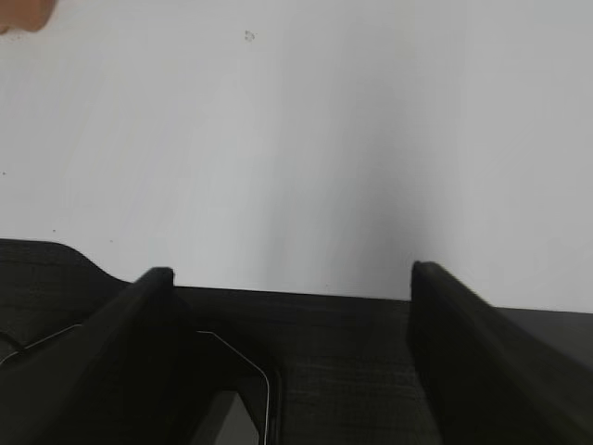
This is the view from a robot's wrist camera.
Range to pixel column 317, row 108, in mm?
332 millimetres

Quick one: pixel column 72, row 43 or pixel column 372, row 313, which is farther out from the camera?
pixel column 372, row 313

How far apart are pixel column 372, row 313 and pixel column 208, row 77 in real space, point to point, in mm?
684 millimetres

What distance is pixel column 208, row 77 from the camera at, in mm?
337 millimetres

